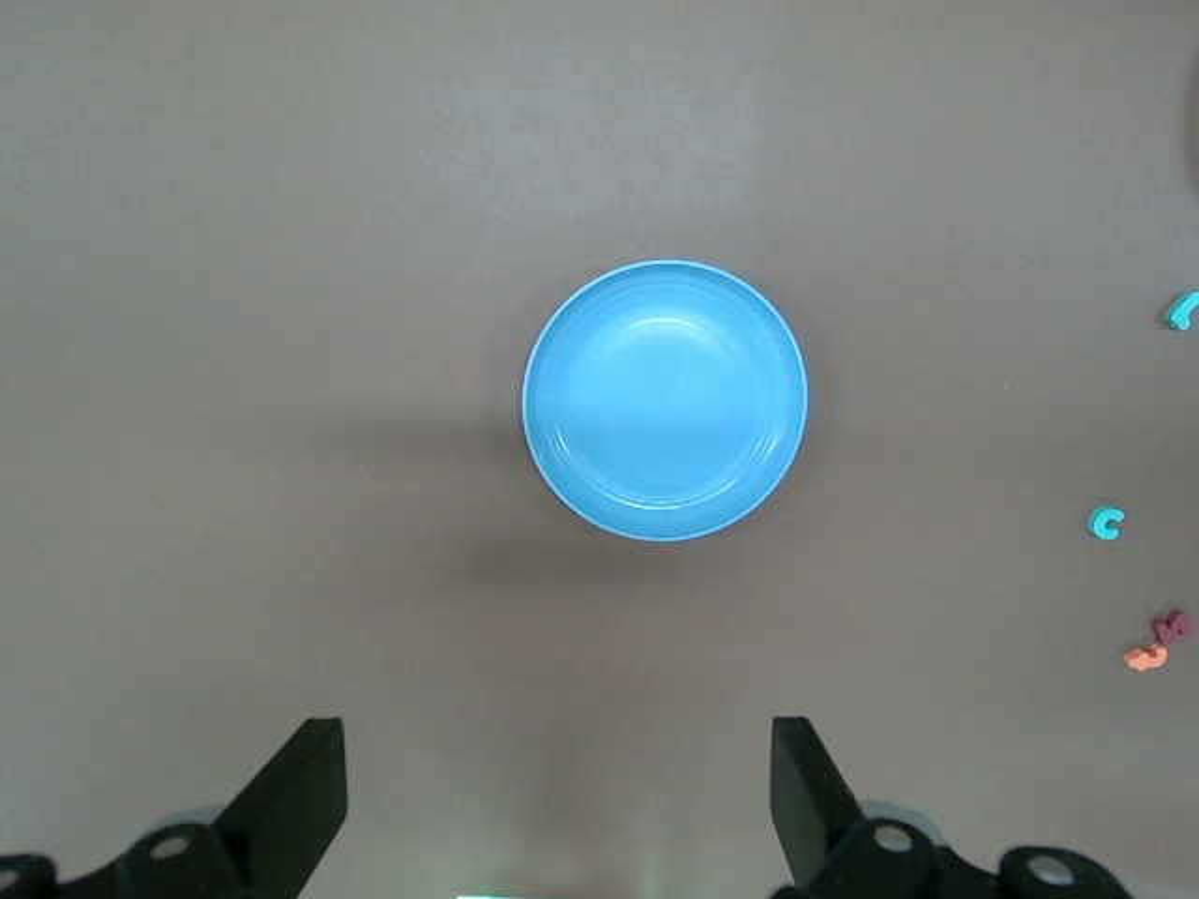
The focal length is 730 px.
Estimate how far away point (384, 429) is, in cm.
52.6
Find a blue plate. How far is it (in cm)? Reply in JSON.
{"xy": [664, 379], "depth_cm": 51.6}
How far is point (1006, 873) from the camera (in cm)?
9.7
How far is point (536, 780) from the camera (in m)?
0.60
